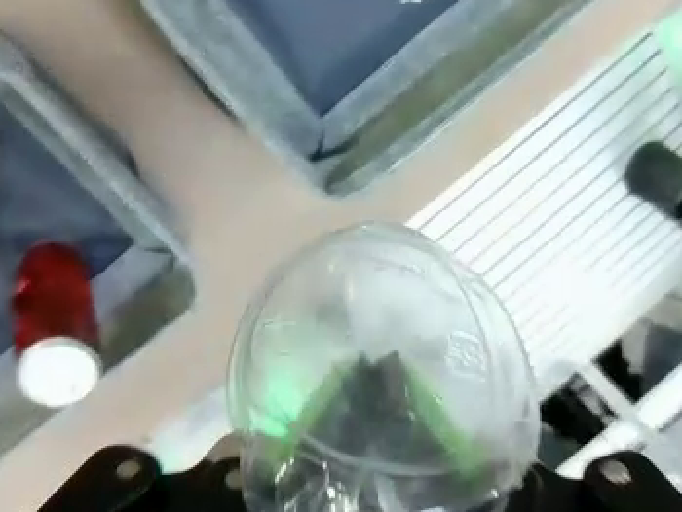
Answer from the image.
Report the depth value at pixel [24, 248].
Answer:
48.6 cm.
How much distance separates the camera from pixel [454, 78]?
Answer:
49.8 cm.
What is the distance between the camera and the cup @ [377, 386]?
Answer:
10.8 cm.
Tell me how far into the scene pixel [679, 129] sits, measured from the camera.
Answer:
84.7 cm.
Please report the distance between the lens and pixel [84, 108].
Answer:
45.5 cm.
